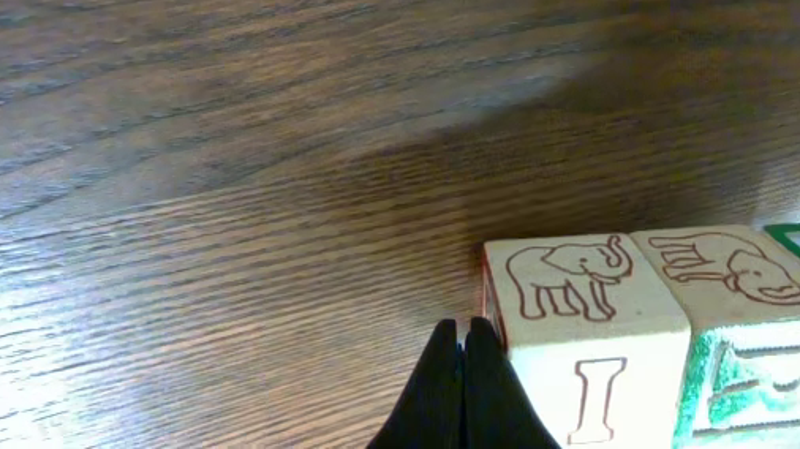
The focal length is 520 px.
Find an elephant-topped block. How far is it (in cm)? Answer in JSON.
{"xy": [582, 309], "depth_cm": 8.7}
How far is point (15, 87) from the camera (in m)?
0.073
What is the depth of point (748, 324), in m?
0.084
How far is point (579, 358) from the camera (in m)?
0.081
